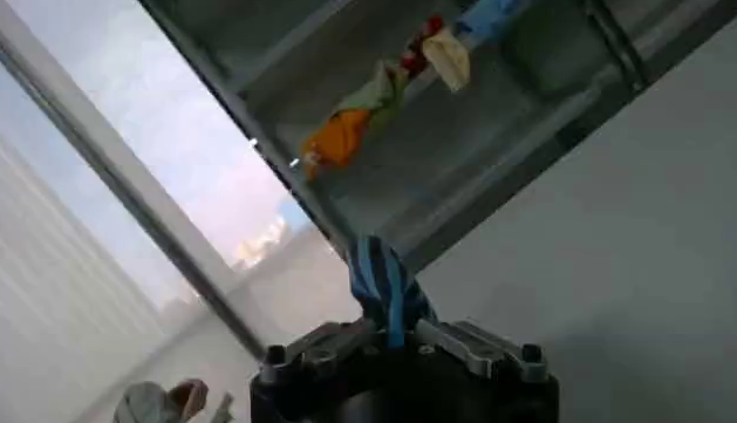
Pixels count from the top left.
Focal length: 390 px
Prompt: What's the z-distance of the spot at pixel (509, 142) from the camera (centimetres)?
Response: It's roughly 134.0 cm from the lens.

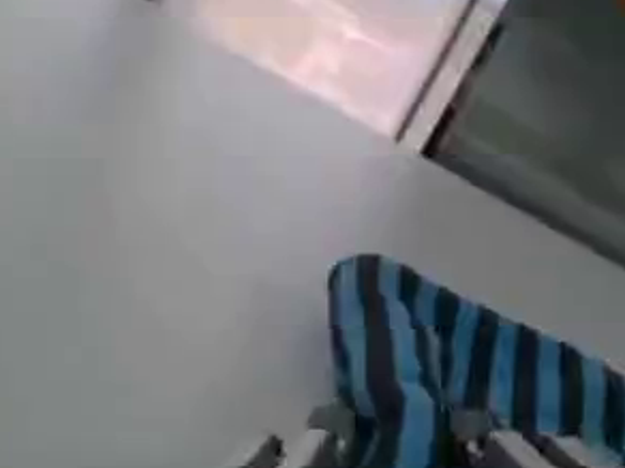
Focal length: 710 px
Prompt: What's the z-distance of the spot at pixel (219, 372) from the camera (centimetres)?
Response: It's roughly 21.7 cm from the lens.

